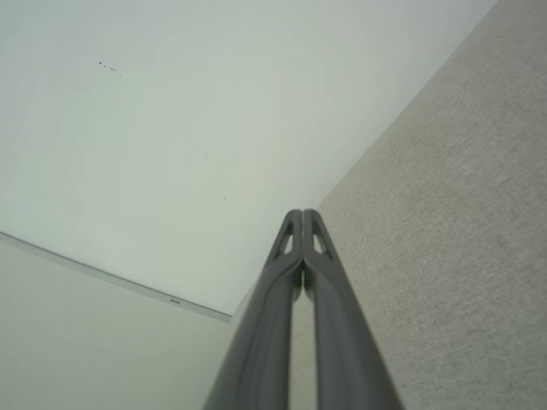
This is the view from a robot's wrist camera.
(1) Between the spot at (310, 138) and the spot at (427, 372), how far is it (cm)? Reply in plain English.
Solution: The 3D distance between the spot at (427, 372) and the spot at (310, 138) comes to 51.9 centimeters.
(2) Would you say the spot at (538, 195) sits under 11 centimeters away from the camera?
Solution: No.
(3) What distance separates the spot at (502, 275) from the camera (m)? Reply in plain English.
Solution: Along the camera's viewing axis, the spot at (502, 275) is 0.157 meters out.
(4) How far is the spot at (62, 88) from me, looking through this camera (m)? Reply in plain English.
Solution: The estimated depth of the spot at (62, 88) from the camera is 0.653 meters.
